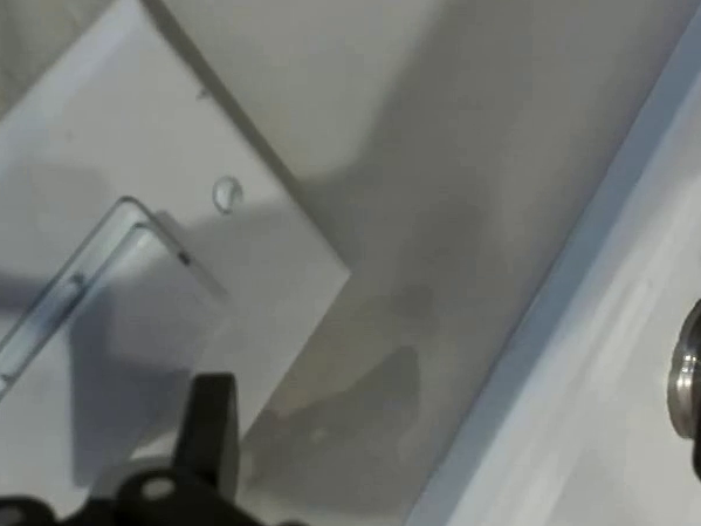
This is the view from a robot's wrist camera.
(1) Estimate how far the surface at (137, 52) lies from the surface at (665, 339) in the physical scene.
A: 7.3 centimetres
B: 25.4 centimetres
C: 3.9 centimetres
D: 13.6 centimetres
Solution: B
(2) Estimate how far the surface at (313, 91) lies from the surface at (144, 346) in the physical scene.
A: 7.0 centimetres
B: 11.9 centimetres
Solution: A
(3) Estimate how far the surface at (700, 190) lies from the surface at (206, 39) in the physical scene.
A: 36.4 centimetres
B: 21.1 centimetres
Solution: B
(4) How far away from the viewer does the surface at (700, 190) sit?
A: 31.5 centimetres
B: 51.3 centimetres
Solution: A
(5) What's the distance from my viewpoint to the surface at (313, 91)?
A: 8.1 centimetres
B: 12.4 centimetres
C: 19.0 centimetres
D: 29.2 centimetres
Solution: C
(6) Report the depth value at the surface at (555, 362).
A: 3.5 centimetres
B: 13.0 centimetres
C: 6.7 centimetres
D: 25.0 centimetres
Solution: D
